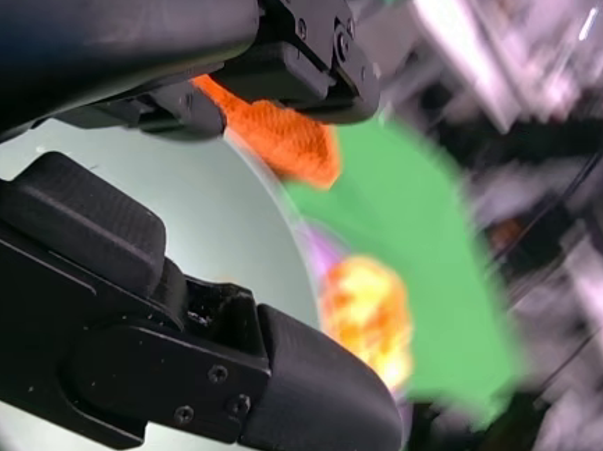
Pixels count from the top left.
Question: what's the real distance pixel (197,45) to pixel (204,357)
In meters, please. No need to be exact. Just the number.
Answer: 0.04

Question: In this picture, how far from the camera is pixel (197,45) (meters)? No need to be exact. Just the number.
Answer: 0.06

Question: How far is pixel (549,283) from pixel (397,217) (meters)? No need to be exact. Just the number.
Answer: 2.97

